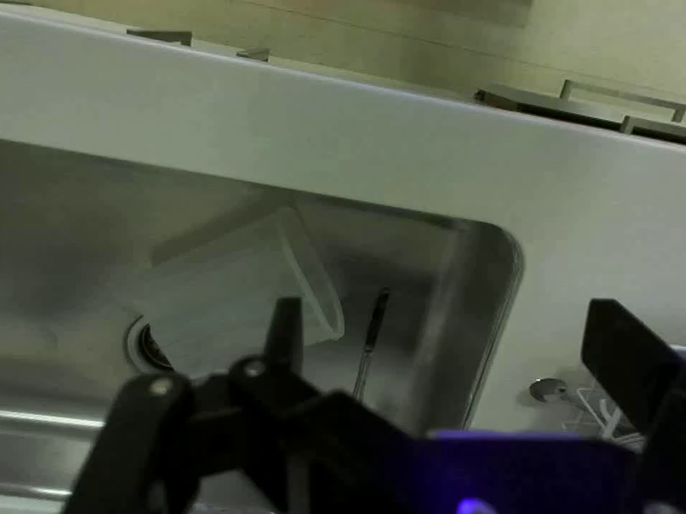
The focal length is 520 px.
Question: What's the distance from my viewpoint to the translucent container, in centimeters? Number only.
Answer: 58.9

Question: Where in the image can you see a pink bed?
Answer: Pink bed not visible

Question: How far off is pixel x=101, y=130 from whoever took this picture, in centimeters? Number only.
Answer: 44.7

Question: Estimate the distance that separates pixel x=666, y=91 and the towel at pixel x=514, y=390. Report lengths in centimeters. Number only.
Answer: Towel not found

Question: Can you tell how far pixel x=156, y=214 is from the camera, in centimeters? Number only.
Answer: 64.0

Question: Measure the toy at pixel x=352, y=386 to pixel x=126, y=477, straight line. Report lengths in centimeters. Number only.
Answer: Not in the image

